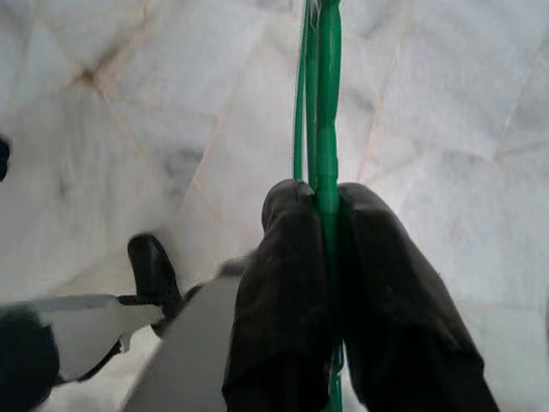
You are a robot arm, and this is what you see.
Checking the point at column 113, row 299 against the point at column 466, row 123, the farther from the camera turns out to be the point at column 466, row 123.
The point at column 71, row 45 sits 25.7 inches from the camera.
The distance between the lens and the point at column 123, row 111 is 25.9 inches.
